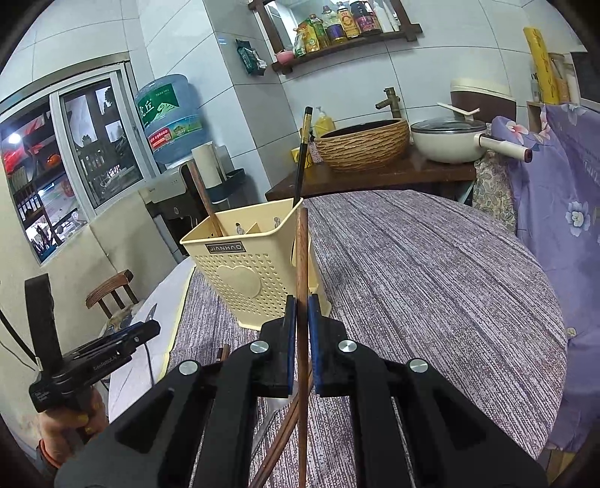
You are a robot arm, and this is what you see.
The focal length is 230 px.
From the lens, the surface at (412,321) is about 234 mm away.
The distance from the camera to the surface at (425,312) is 236 mm.
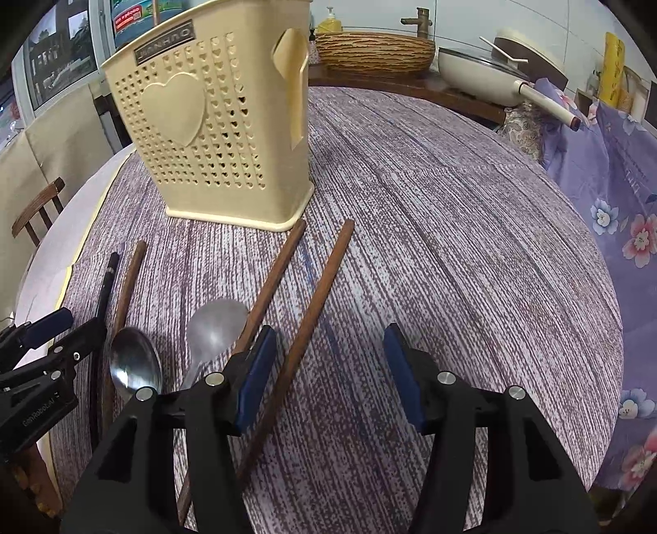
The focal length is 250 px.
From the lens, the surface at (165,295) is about 142 mm away.
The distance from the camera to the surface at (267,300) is 138 mm.
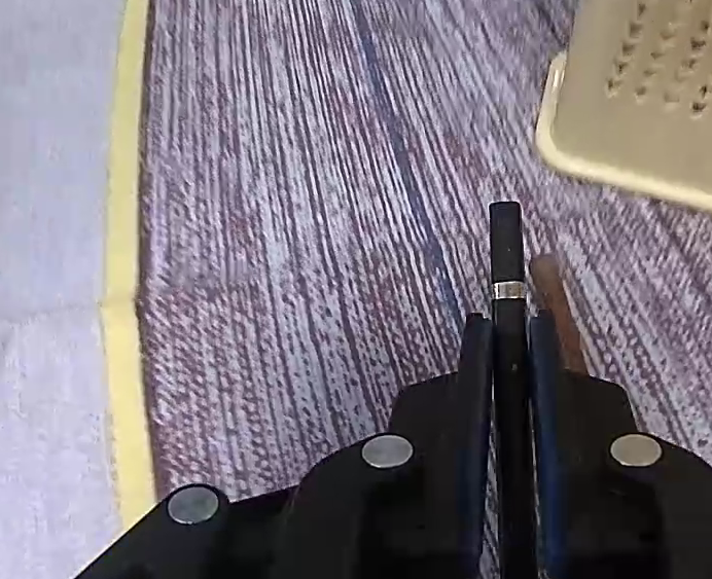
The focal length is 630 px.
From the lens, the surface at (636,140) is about 171 mm away.
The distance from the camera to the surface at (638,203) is 183 mm.
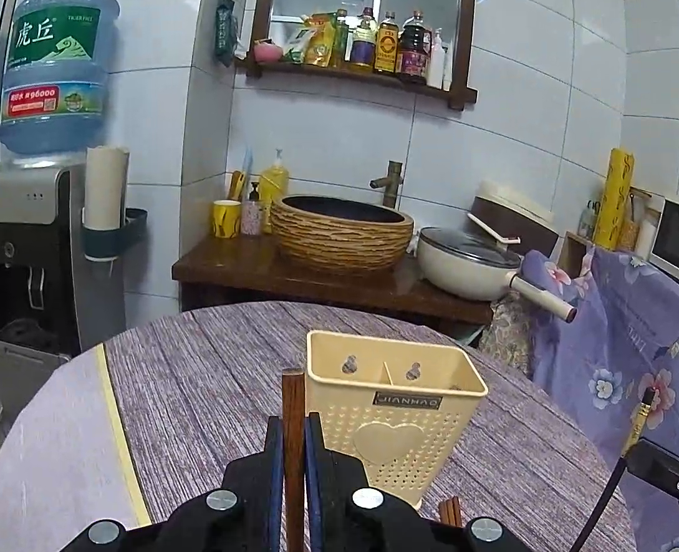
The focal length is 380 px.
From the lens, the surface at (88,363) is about 422 mm away.
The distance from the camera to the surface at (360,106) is 1157 mm.
